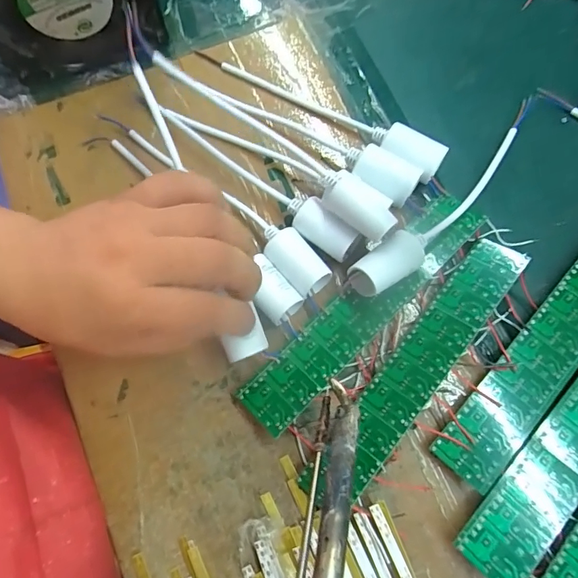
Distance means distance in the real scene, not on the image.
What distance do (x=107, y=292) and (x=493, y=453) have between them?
0.238m

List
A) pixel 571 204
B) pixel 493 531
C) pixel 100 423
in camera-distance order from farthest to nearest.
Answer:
pixel 571 204
pixel 100 423
pixel 493 531

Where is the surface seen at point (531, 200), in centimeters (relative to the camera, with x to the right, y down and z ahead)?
(17.5, -6.4, 32.4)

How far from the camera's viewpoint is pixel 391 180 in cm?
30.7

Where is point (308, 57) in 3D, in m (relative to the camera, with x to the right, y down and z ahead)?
(0.016, -0.187, 0.362)

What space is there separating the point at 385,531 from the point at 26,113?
0.387 m

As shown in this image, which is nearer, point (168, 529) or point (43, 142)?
point (168, 529)

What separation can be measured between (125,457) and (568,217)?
1.134 feet

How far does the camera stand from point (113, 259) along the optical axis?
212 millimetres

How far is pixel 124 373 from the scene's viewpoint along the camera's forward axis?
0.302 m

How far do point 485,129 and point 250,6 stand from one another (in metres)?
0.217

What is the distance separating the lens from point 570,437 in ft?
0.905

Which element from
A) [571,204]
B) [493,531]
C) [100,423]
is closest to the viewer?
[493,531]

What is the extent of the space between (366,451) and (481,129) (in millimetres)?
252

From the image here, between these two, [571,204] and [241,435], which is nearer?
[241,435]

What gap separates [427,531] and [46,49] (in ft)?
1.422

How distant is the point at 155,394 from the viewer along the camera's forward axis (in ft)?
0.976

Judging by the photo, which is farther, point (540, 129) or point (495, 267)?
point (540, 129)

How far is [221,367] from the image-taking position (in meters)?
0.303

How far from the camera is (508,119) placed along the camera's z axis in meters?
0.345

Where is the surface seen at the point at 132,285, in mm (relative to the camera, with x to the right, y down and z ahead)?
(-73, -1, 210)

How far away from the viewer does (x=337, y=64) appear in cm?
36.2

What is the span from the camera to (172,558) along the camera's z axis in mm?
273
